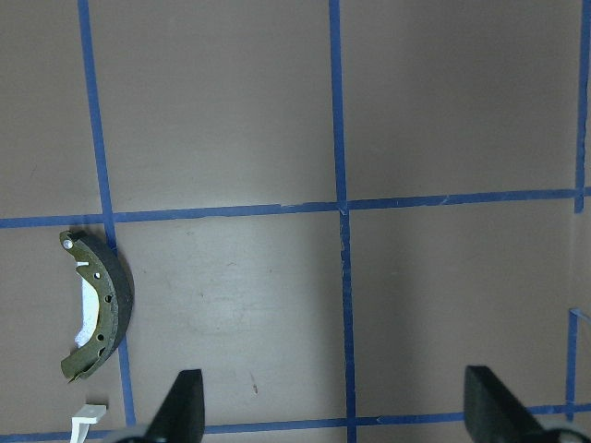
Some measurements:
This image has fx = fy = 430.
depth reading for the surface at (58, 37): 0.41 m.
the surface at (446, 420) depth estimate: 0.47 m.
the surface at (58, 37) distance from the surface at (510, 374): 0.58 m.
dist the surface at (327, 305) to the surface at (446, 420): 0.19 m.
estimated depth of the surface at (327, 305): 0.45 m.
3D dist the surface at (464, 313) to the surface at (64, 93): 0.47 m.
